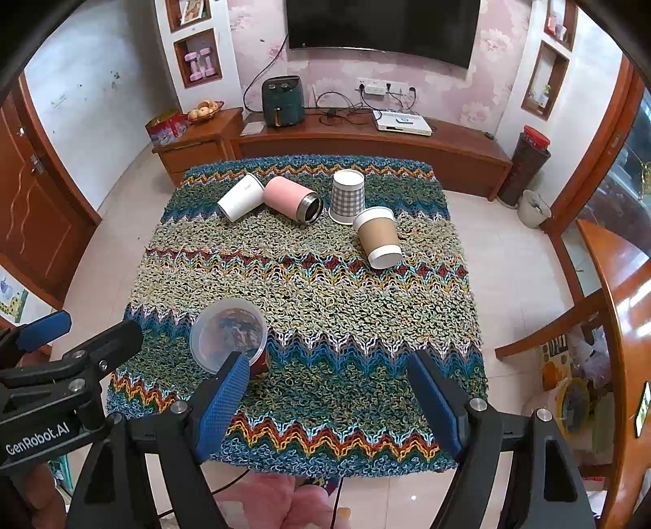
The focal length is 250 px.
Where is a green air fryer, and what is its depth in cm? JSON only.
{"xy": [283, 109], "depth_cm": 108.7}
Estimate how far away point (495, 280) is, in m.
1.156
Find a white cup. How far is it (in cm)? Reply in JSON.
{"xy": [245, 195], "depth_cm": 42.6}
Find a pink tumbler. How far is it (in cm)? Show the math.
Pixel: (288, 197)
Edge pixels: (285, 215), (300, 184)
Size in pixels = √((300 − 285)² + (215 − 184)²) = 34 px
Real size ≈ 6.1 cm
Distance from the camera = focal length × real size / size in pixels = 250 × 6.1 / 34 = 44.9 cm
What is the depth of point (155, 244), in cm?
44.6
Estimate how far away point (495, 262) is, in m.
1.209
